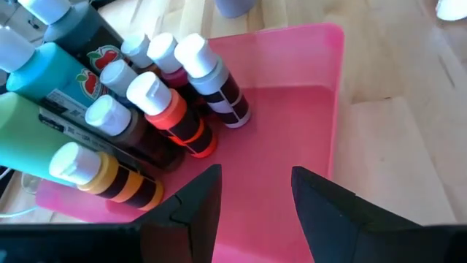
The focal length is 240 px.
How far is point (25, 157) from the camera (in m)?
0.167
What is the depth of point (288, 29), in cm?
19.5
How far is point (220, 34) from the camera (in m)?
0.341
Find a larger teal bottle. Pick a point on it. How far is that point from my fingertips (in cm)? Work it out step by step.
Where the fingertips would meet: at (257, 175), depth ~ 11.0 cm
Larger teal bottle: at (49, 79), depth ~ 17.5 cm
Ahead = object depth - fingertip depth = 17.5 - 11.0 = 6.5 cm
Right of the fingertips ~ -15.0 cm
Down from the fingertips ~ -6.0 cm
Total distance = sqrt(ahead**2 + right**2 + down**2) = sqrt(6.5**2 + (-15.0)**2 + (-6.0)**2) = 17.4 cm
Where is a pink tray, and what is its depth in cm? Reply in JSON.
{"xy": [284, 61], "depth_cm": 22.6}
